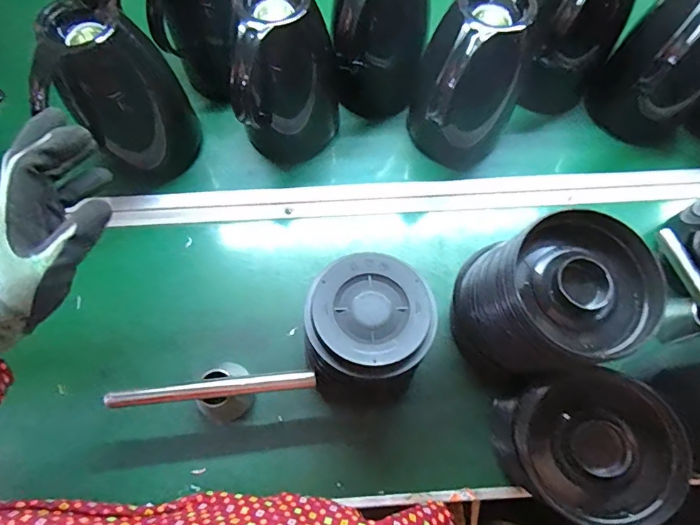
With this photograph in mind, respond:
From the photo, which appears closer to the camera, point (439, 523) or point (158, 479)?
point (439, 523)

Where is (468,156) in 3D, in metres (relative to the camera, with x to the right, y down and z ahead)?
(0.162, -0.145, 0.631)

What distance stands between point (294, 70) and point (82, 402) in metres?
0.44

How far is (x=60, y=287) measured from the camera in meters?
0.34

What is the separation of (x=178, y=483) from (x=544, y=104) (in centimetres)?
64.5

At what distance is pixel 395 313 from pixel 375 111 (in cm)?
36.0

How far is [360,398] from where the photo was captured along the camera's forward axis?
0.51 m

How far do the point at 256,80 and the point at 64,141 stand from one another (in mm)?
210

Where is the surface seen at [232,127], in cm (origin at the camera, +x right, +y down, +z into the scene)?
(-15.9, -18.4, 63.0)

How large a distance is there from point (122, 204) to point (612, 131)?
67.7 centimetres

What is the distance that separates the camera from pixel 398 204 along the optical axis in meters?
0.60

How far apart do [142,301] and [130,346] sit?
0.05 meters

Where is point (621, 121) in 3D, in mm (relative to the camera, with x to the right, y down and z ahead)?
(376, -195, 640)

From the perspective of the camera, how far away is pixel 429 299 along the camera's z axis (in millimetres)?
431

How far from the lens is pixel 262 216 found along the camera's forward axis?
59.7 centimetres

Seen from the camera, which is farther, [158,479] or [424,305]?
[158,479]

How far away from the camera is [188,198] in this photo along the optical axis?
597 mm

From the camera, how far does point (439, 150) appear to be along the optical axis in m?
0.63

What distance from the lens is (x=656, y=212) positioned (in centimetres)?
59.5

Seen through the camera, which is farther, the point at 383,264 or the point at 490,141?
the point at 490,141

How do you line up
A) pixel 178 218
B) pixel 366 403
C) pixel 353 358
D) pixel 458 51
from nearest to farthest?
pixel 353 358 → pixel 458 51 → pixel 366 403 → pixel 178 218

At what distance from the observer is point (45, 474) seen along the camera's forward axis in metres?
0.49

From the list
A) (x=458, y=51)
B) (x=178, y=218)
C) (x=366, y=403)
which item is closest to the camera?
(x=458, y=51)
